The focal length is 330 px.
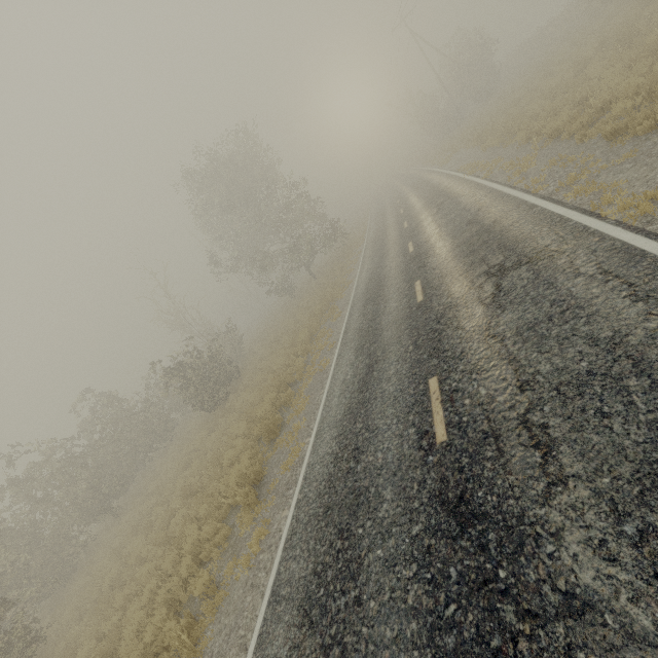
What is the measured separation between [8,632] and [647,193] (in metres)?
20.2

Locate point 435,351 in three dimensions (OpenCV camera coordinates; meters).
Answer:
(2.15, 0.45, 6.64)

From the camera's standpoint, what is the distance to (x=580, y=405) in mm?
3666

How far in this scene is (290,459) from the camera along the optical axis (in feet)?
27.6

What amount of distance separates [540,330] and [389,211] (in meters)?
24.9

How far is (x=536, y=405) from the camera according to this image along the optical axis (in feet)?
13.3

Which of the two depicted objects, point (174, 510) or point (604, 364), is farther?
point (174, 510)

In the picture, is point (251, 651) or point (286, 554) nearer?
point (251, 651)

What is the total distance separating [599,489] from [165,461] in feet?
78.3

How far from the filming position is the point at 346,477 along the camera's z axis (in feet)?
19.3

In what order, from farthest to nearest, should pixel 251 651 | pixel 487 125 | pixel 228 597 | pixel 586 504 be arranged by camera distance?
pixel 487 125
pixel 228 597
pixel 251 651
pixel 586 504

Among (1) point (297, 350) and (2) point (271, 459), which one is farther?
(1) point (297, 350)

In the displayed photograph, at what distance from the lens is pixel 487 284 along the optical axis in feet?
23.1

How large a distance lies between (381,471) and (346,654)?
221 cm

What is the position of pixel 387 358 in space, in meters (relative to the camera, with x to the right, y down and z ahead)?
(1.42, 0.72, 8.05)

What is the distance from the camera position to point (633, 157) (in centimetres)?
689

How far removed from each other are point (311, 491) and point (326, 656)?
110 inches

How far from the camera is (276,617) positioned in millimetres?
4844

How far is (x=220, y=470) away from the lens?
1215cm

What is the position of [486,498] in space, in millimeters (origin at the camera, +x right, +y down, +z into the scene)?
(1760, 1887, 3670)

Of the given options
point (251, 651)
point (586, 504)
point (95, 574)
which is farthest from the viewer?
point (95, 574)

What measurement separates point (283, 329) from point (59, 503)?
16.1 metres

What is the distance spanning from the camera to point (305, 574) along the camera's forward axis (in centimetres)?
498
